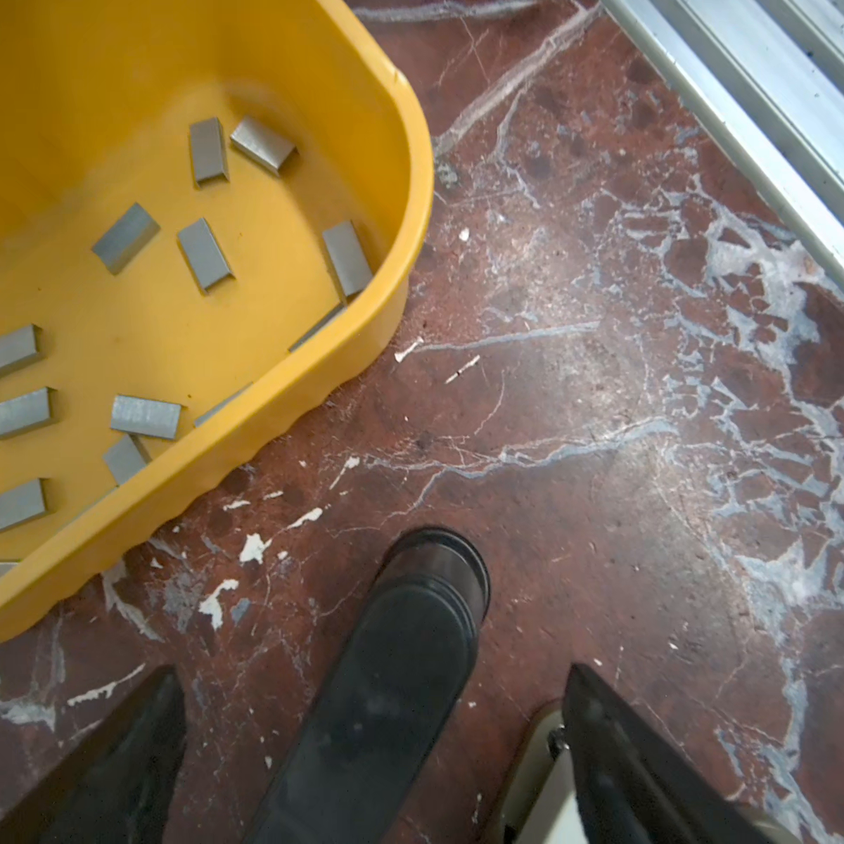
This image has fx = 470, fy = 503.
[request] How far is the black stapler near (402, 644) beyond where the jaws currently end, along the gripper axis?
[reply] ~1.0 centimetres
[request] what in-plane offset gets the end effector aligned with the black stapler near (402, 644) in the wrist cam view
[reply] 0.7 centimetres right / 0.1 centimetres up
